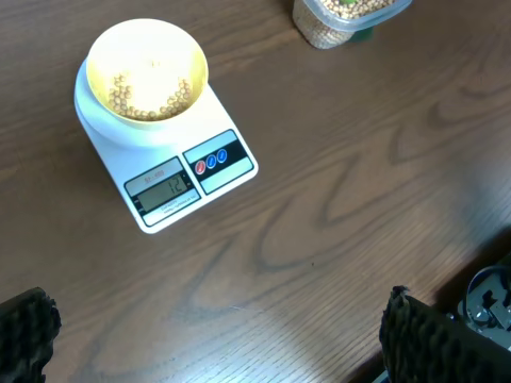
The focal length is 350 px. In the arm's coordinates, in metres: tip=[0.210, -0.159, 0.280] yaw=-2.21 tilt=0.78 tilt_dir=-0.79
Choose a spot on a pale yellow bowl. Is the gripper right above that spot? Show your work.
Pale yellow bowl: pixel (143, 38)
Where the gripper would land: (180, 305)
Gap right in the picture ≈ -0.056 m
Gap up in the picture ≈ 0.270 m
Picture right, in the arm's axes = (cos(yaw), sin(yaw)) = (cos(-2.21), sin(-2.21)) = (-0.597, -0.803)
Picture up, in the arm's axes = (-sin(yaw), cos(yaw)) = (0.803, -0.597)
Move = gap right × picture right + gap up × picture up = -0.056 × (-0.597, -0.803) + 0.270 × (0.803, -0.597) = (0.250, -0.116) m
New position = tip + move = (0.210, -0.159) + (0.250, -0.116) = (0.460, -0.275) m
Length of the move = √(0.250² + (-0.116)²) = 0.276 m
Lined up (within 0.02 m)? 0.276 ≥ 0.02, so no
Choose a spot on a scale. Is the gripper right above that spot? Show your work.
Scale: pixel (176, 169)
Where the gripper would land: (180, 305)
Gap right in the picture ≈ -0.013 m
Gap up in the picture ≈ 0.143 m
Picture right, in the arm's axes = (cos(yaw), sin(yaw)) = (cos(-2.21), sin(-2.21)) = (-0.597, -0.803)
Picture up, in the arm's axes = (-sin(yaw), cos(yaw)) = (0.803, -0.597)
Move = gap right × picture right + gap up × picture up = -0.013 × (-0.597, -0.803) + 0.143 × (0.803, -0.597) = (0.123, -0.075) m
New position = tip + move = (0.210, -0.159) + (0.123, -0.075) = (0.333, -0.234) m
Length of the move = √(0.123² + (-0.075)²) = 0.144 m
Lined up (within 0.02 m)? 0.144 ≥ 0.02, so no
